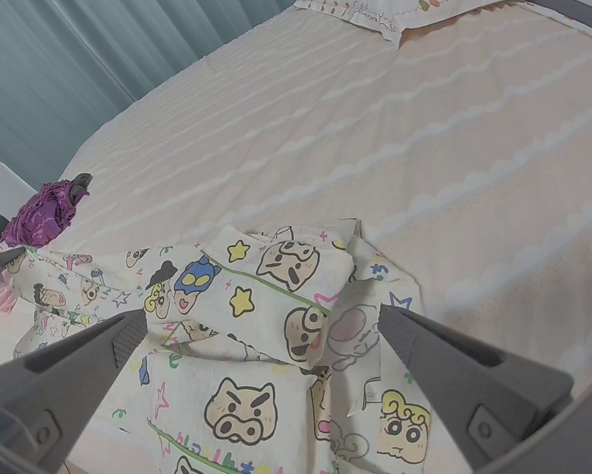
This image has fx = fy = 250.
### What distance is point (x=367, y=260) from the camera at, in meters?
0.180 meters

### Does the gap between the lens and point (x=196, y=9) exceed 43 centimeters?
Yes

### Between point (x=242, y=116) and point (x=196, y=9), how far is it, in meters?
1.246 meters

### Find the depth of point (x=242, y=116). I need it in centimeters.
40.2 centimeters

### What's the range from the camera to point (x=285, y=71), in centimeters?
44.0 centimeters

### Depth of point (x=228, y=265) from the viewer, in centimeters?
20.7 centimeters

